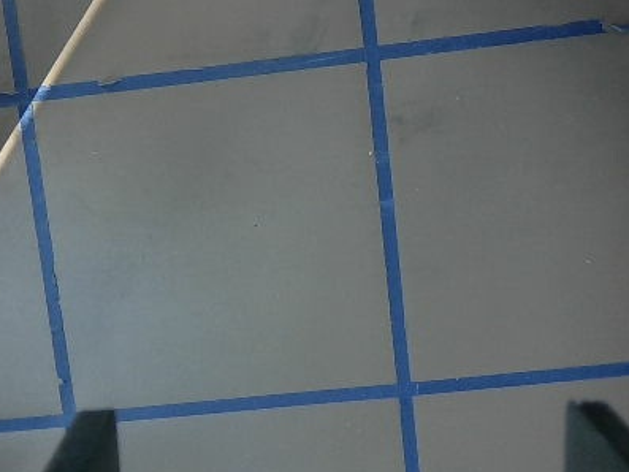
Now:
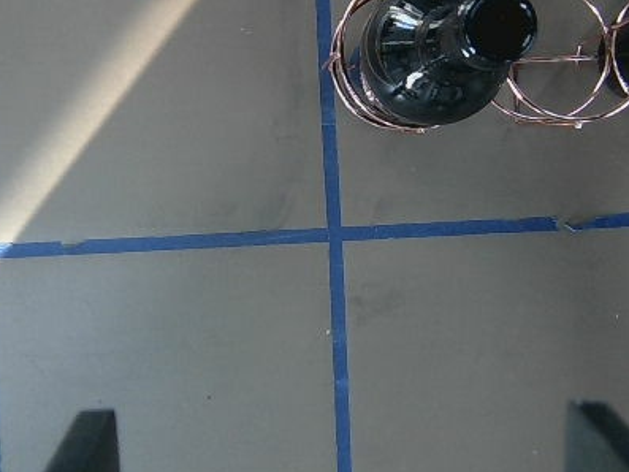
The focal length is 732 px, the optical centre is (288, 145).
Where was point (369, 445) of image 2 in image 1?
[419, 264]
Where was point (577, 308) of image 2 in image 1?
[628, 112]
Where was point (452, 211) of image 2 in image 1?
[492, 21]
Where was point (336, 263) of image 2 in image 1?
[375, 83]
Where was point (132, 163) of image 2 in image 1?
out of view
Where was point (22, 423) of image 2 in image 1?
[77, 261]
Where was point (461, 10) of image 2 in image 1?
out of view
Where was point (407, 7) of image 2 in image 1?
out of view
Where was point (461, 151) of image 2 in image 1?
out of view
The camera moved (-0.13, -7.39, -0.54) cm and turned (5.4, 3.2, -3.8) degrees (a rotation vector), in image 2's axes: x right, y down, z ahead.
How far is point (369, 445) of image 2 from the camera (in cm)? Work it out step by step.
In image 1: (419, 264)
Lens distortion: small
Corrected for the turn = (419, 264) rotated by (-5.4, -3.2, 3.8) degrees = (369, 342)
Parallax in y = 342 - 445 = -103 px
Pixels from centre = 342 - 145 = 197 px
Depth = (focal length * move down - pixels from centre * move ahead) / parallax = (732 * (-7.39) - 197 * (-0.54)) / (-103) = (-5409.48 - (-106.38)) / (-103) = -5303.1 / (-103) = 51.5 cm
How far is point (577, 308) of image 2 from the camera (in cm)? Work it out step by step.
In image 1: (628, 112)
Lens distortion: small
Corrected for the turn = (628, 112) rotated by (-5.4, -3.2, 3.8) degrees = (579, 202)
Parallax in y = 202 - 308 = -106 px
Pixels from centre = 202 - 145 = 57 px
Depth = (focal length * move down - pixels from centre * move ahead) / parallax = (732 * (-7.39) - 57 * (-0.54)) / (-106) = (-5409.48 - (-30.78)) / (-106) = -5378.7 / (-106) = 50.7 cm
